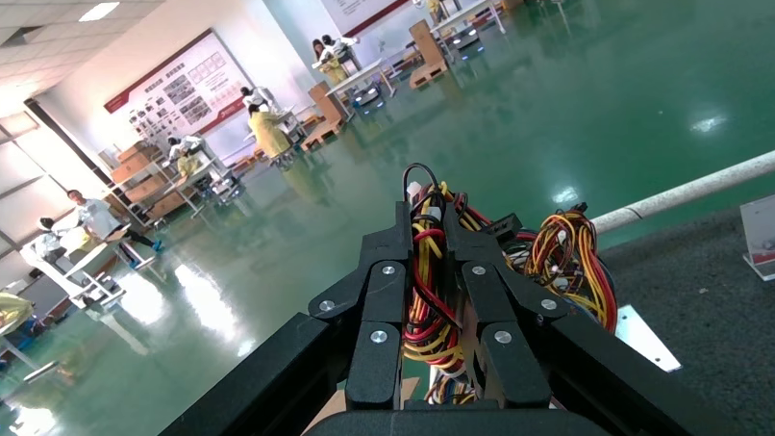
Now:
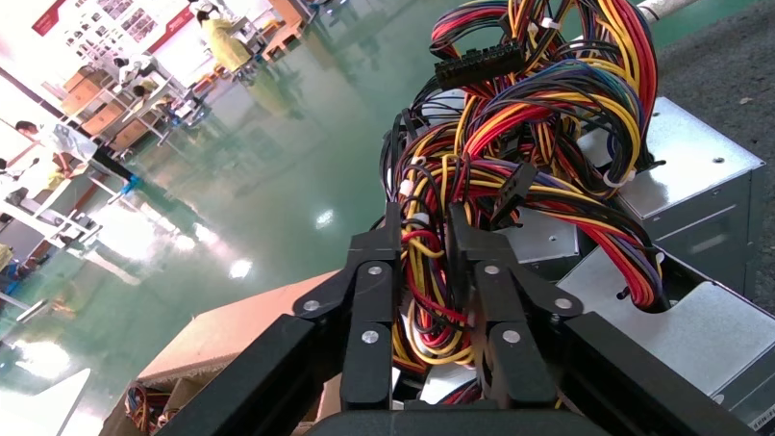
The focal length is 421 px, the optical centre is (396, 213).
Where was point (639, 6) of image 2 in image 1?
[627, 207]
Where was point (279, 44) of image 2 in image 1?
[317, 138]
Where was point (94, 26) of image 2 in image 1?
[157, 108]
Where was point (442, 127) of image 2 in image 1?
hidden
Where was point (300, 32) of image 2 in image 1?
[338, 128]
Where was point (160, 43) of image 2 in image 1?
[210, 127]
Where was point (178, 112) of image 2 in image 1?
[215, 188]
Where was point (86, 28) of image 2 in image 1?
[149, 109]
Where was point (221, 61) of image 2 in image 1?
[263, 147]
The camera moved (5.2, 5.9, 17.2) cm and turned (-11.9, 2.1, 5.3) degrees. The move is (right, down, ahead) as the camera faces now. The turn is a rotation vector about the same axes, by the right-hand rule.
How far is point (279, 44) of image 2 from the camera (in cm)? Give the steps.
Same point in image 1: (317, 138)
Lens distortion: small
With the camera's turn undone = (317, 138) rotated by (11.9, -2.1, -5.3) degrees = (284, 51)
Shift in y = 51 - 44 = 7 px, too small to triangulate
Estimated depth: about 712.5 cm
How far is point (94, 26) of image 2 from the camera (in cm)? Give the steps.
Same point in image 1: (157, 108)
Lens distortion: small
With the camera's turn undone = (157, 108) rotated by (11.9, -2.1, -5.3) degrees = (104, 31)
Shift in x = 104 - 94 = 10 px
Pixels from centre = 104 - 396 = -292 px
Depth = (focal length * move right - pixels from centre * move ahead) / shift = (421 * 5.2 - (-292) * 17.2) / 10 = (2189.2 - (-5022.4)) / 10 = 7211.6 / 10 = 721.2 cm
